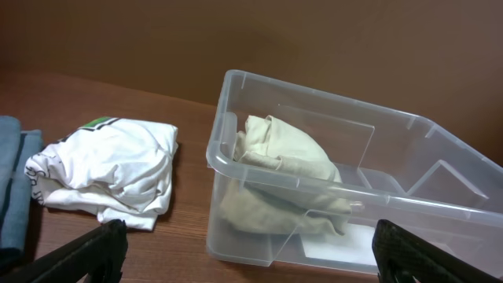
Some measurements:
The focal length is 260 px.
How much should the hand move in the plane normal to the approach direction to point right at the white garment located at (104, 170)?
Go 16 centimetres left and 8 centimetres down.

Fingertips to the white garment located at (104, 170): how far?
Close to 24 centimetres.

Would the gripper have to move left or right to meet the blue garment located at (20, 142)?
I'm going with left.

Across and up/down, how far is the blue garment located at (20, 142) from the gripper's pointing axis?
It's 28 centimetres left and 6 centimetres down.

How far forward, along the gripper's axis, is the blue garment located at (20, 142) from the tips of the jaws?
About 20 centimetres, forward only.

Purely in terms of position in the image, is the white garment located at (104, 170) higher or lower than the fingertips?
In the image, the white garment located at (104, 170) appears higher than the fingertips.

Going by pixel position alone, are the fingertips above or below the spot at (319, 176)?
The fingertips appear below the spot at (319, 176) in the shot.

